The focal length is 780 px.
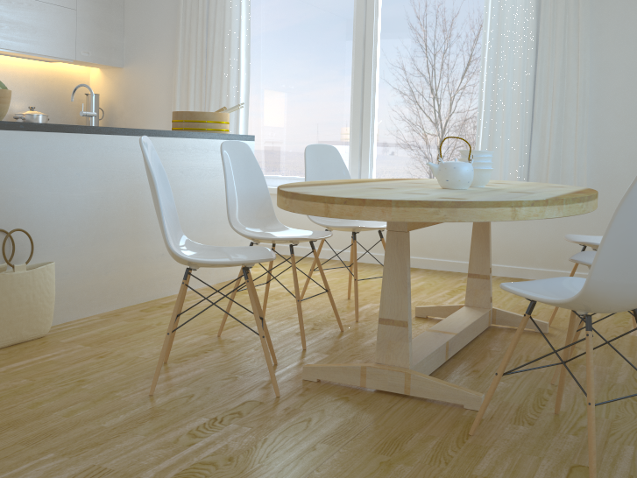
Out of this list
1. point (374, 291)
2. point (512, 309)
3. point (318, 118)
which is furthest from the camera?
point (318, 118)

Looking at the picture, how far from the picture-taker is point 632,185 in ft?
6.56

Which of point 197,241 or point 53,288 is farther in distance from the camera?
point 197,241

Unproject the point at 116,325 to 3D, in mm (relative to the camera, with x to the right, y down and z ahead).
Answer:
(-967, 411, 3728)

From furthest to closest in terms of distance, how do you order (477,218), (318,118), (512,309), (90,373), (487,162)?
(318,118)
(512,309)
(487,162)
(90,373)
(477,218)

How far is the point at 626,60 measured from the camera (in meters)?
5.10

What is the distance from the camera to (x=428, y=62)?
5.78 m

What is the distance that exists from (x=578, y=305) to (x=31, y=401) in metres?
1.77

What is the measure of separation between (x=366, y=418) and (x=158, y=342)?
48.1 inches

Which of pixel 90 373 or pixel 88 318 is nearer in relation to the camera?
pixel 90 373

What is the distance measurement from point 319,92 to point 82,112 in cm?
273

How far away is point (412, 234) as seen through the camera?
19.2 ft

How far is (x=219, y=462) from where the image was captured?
2.18 meters

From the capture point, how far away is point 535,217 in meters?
2.57

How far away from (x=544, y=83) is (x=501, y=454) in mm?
3563

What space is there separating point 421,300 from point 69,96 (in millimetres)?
3997

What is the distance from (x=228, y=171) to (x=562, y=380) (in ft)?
5.72

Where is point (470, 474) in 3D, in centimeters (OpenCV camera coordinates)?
(41, 64, 216)

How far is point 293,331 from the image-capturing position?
3.73m

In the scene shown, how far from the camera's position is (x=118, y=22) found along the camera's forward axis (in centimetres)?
680

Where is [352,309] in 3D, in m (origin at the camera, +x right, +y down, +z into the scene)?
(0.19, 0.38, 4.28)

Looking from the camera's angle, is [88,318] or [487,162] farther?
[88,318]

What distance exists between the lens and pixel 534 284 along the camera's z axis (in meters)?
2.47
